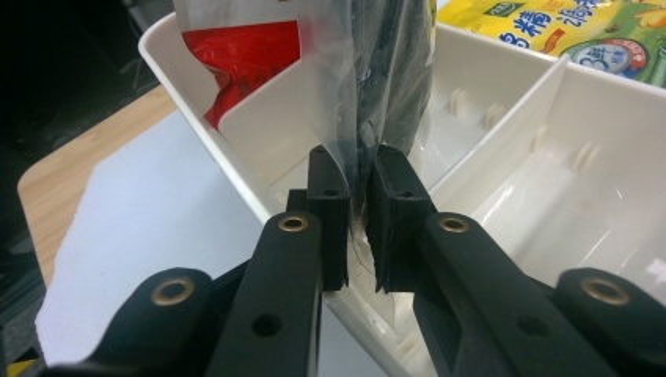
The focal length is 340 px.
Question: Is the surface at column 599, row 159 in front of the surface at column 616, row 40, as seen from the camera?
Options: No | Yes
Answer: Yes

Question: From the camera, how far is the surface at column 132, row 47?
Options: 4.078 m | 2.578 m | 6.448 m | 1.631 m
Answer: 1.631 m

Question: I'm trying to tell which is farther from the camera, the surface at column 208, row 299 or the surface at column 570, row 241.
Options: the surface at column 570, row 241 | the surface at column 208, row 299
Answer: the surface at column 570, row 241

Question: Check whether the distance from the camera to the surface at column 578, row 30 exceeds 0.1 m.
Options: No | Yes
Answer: Yes

